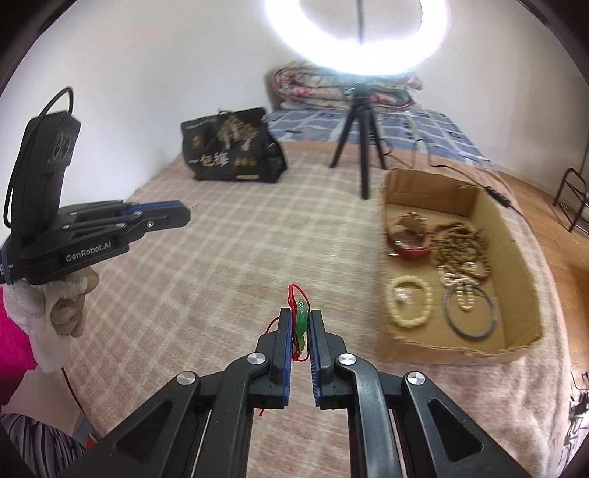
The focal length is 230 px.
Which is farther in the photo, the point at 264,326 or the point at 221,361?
the point at 264,326

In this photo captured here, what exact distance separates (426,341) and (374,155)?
1.473ft

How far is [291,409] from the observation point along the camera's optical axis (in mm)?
162

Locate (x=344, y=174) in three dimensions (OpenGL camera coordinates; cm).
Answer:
(9.6, 16.1, -42.3)

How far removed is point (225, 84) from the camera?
0.706 m

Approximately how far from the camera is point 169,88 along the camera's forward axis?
48.8 centimetres

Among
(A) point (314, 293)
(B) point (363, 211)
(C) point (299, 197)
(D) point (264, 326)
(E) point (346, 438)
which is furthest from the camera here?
(C) point (299, 197)

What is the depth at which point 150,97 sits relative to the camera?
0.445 meters

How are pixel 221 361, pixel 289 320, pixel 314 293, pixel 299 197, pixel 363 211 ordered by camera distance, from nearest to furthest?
pixel 289 320, pixel 221 361, pixel 314 293, pixel 363 211, pixel 299 197

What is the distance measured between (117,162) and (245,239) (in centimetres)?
48.9

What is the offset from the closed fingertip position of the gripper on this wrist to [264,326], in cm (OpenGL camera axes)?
(-3.3, -3.6, -9.3)

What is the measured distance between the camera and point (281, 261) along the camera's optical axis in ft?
0.916

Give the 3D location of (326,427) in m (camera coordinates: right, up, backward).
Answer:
(0.025, -0.142, -0.148)

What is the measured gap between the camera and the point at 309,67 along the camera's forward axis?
83.0cm

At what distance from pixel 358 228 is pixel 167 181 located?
19.91 inches

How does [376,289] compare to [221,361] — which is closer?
[221,361]

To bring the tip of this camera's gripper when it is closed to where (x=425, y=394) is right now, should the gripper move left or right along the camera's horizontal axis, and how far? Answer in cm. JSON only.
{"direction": "right", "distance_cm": 3.8}

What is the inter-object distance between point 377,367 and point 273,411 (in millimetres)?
101

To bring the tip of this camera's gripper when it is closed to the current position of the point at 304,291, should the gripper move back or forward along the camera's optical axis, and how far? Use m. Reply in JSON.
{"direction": "forward", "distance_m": 0.117}

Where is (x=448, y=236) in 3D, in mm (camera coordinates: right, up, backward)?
(206, 26, -256)

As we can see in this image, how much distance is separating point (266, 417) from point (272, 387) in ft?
0.447

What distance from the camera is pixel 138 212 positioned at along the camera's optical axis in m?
0.139

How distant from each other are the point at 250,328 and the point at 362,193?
11.16 inches

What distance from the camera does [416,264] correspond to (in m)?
0.246

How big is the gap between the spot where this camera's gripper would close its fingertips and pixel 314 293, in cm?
11.5

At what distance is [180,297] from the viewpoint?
25.8 cm

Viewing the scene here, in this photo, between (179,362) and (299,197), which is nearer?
(179,362)
